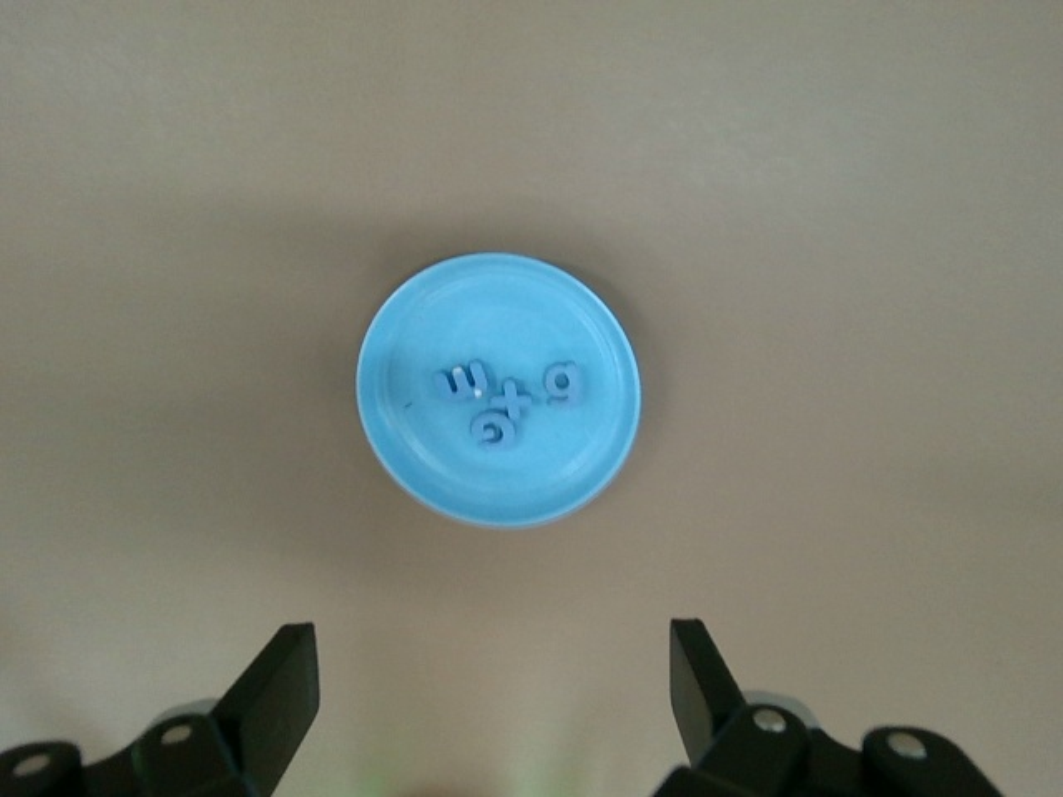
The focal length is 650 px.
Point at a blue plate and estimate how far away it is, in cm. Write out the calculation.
Position in the image: (500, 394)
Edges: (356, 391), (640, 391)
Size in the image = 640 - 356 = 284 px
Actual size ≈ 19.8 cm
Depth = focal length × actual size / size in the image = 650 × 19.8 / 284 = 45.3 cm
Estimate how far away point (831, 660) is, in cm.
51.4
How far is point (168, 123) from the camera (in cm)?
43.3
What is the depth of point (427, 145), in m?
0.421
